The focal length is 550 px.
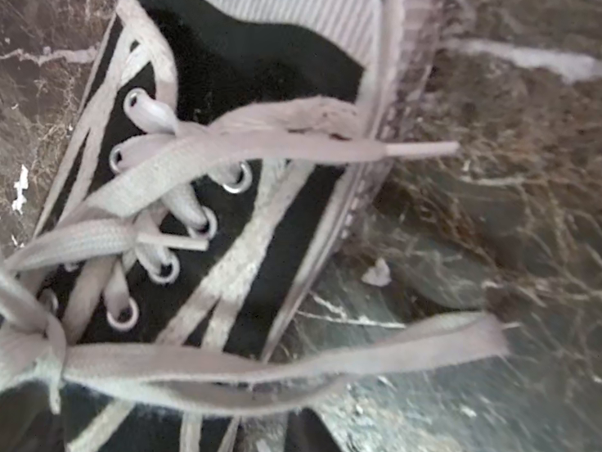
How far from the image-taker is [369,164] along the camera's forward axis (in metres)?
0.143

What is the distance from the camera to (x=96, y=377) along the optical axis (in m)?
0.128

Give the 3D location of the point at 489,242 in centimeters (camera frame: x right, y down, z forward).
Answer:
(4.7, 0.2, 16.3)

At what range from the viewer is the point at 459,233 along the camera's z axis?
16.6cm

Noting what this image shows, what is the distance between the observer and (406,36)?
0.434 feet

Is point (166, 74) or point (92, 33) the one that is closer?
point (166, 74)

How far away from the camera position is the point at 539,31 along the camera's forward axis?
15.0cm

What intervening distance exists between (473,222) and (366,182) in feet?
0.112

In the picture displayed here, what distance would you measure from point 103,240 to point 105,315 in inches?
0.83

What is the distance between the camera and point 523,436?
169 millimetres

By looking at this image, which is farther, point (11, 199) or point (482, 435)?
point (11, 199)

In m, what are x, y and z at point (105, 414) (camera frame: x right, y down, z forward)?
(-0.049, 0.043, 0.138)

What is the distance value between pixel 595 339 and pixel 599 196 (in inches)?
1.28

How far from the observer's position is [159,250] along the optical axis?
141 mm

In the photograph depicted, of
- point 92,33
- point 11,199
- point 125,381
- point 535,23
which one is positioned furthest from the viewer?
point 11,199

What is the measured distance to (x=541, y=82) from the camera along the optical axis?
0.498 feet

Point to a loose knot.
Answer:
(56,338)

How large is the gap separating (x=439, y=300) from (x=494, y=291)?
14 mm
